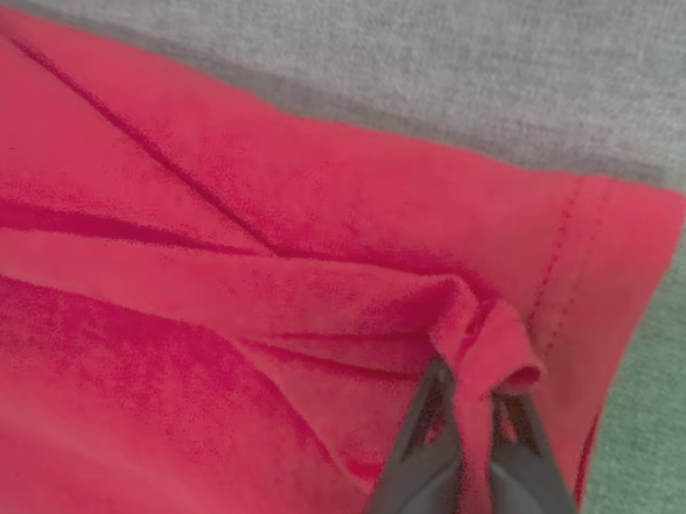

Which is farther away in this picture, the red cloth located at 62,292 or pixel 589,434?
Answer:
It's the red cloth located at 62,292.
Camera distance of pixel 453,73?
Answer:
That's 0.112 metres.
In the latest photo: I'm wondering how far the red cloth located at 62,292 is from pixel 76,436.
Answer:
The distance is about 0.033 metres.
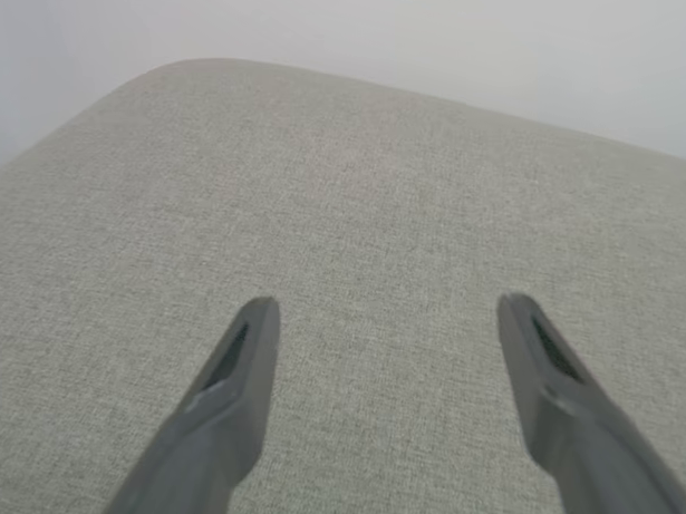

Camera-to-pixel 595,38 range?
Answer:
It's 0.577 metres away.
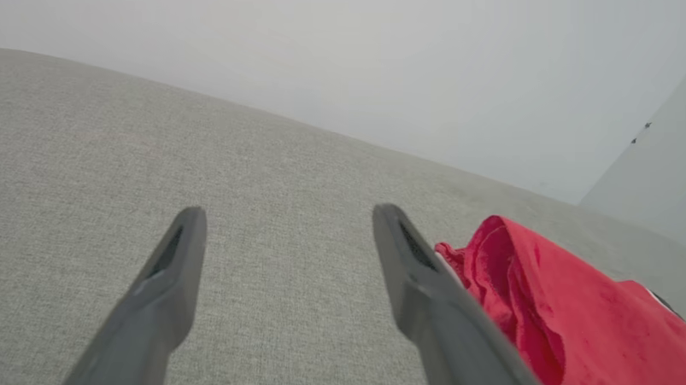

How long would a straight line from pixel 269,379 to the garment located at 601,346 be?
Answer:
Around 0.187 metres, point to point.
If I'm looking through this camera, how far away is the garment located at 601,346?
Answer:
It's 0.260 metres away.
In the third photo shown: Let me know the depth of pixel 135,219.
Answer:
Depth: 0.268 metres.
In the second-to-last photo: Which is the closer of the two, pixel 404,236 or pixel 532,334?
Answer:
Closer: pixel 532,334
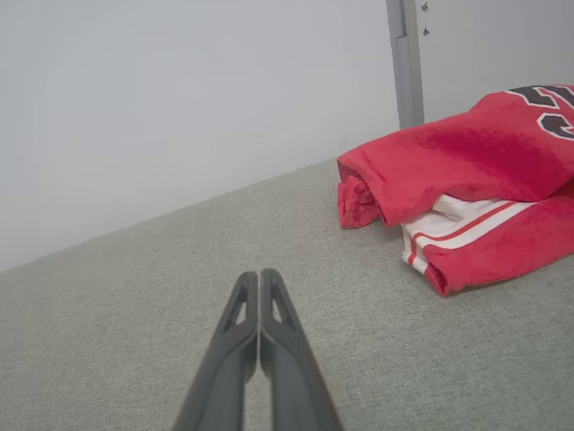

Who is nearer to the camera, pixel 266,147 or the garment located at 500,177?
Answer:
The garment located at 500,177 is closer to the camera.
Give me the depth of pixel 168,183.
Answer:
It's 0.640 metres away.
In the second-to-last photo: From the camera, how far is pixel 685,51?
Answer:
0.739 metres or so.
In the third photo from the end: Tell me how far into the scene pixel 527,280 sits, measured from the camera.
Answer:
I'd say 0.286 metres.
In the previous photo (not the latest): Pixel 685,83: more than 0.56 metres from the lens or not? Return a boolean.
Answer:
true
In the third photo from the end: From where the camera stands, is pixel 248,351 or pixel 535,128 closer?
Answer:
Pixel 248,351 is closer to the camera.
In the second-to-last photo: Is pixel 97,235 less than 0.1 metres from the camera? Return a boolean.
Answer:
false
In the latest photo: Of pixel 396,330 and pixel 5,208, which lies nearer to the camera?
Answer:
I'd say pixel 396,330.
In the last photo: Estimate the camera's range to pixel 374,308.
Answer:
Somewhere near 0.226 metres.
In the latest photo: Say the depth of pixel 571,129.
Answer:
Approximately 0.258 metres.
